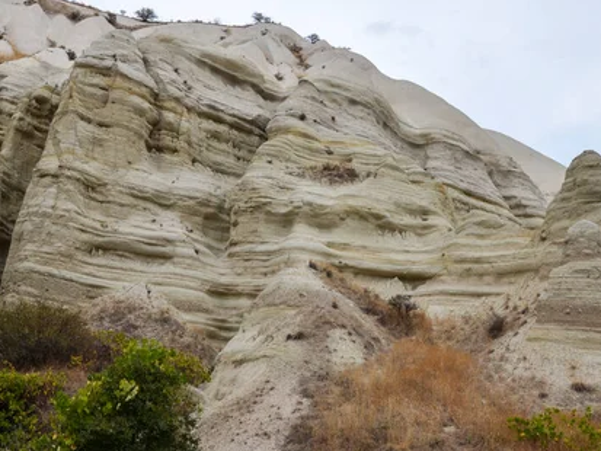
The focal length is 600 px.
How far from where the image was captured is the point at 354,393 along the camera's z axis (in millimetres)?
11952

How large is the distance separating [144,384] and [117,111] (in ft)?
51.2

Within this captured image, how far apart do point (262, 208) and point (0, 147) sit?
11.0m

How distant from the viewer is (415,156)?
29140 millimetres

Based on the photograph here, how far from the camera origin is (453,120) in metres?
33.3

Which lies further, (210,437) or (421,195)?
(421,195)

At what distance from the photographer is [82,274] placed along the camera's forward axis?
17.7 m

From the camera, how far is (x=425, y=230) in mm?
21137

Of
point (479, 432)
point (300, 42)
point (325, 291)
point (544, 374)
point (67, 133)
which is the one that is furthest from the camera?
point (300, 42)

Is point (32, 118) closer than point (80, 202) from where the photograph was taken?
No

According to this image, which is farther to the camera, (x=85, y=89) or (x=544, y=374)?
(x=85, y=89)

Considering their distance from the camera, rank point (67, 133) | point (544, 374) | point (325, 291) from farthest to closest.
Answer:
point (67, 133), point (325, 291), point (544, 374)

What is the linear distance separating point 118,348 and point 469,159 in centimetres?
2071

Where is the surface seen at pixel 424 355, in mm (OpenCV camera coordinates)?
(2921, 3080, 14154)

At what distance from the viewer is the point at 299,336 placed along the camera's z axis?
45.7 feet

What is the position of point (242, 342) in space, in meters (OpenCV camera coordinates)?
(-1.46, 2.95, 14.99)

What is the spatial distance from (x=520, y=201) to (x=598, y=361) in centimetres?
1939

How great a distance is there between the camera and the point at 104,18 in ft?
173

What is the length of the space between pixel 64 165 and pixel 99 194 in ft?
4.59

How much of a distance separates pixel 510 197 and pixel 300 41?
1137 inches

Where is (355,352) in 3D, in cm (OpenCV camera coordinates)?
(129, 298, 1400)

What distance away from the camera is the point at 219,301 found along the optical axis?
1887 cm

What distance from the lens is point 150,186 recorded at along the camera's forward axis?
2037 centimetres
